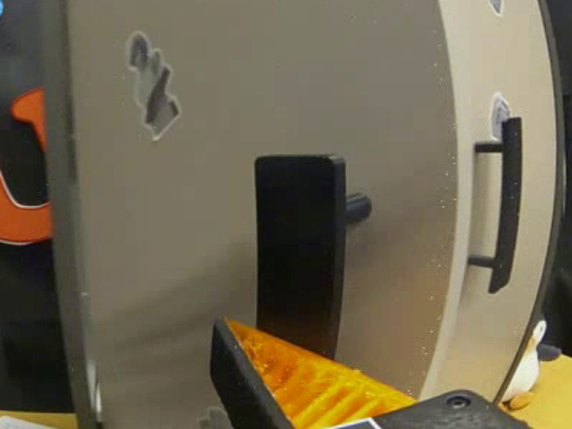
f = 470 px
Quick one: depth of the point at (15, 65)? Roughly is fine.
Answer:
27 in
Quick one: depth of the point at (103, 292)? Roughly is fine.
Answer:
12 in
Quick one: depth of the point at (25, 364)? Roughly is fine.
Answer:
34 in
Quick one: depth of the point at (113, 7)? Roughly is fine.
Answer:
9 in
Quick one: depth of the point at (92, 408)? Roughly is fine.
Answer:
13 in
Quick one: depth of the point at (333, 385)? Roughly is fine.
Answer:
4 in
